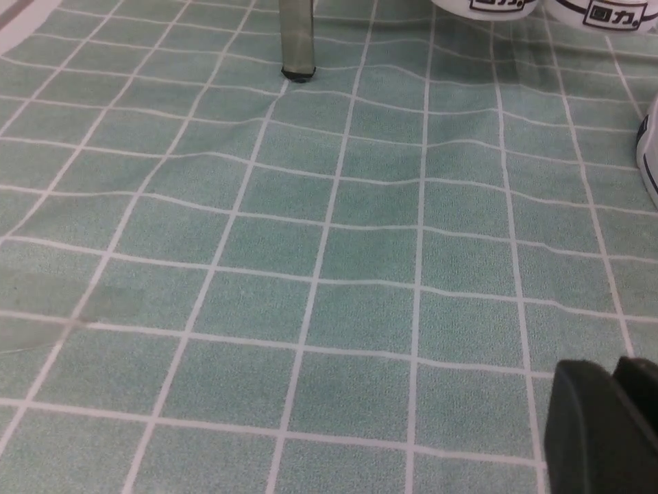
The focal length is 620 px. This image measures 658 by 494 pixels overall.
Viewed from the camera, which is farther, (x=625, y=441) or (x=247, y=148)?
(x=247, y=148)

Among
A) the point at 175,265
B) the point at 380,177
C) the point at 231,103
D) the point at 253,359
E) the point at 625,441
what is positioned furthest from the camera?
the point at 231,103

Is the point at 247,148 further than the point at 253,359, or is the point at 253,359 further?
the point at 247,148

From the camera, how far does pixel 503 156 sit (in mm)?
373

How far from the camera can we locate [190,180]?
347mm

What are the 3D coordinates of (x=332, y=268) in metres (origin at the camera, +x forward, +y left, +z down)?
(0.302, -0.002, 0.011)

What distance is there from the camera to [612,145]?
0.386 m

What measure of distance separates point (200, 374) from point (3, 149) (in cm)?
20.2

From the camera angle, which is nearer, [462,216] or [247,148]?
[462,216]

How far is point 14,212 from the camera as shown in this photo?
0.329 m

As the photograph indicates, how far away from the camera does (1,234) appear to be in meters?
0.317

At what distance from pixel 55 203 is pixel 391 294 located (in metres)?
0.182

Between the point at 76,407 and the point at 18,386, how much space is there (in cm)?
2.7

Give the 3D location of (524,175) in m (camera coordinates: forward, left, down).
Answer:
(0.360, -0.115, -0.042)

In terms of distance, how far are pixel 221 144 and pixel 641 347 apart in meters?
0.252

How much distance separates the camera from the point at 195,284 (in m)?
0.293

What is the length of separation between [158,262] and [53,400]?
0.080m

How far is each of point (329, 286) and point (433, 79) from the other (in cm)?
21.4

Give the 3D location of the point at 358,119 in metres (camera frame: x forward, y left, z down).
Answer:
(0.399, -0.019, -0.082)

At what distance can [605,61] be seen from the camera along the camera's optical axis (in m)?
0.469

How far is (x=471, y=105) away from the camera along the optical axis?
414 mm

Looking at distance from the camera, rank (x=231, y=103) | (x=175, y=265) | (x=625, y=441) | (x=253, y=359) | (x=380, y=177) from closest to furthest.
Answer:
1. (x=625, y=441)
2. (x=253, y=359)
3. (x=175, y=265)
4. (x=380, y=177)
5. (x=231, y=103)

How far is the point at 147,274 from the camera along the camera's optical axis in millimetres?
297
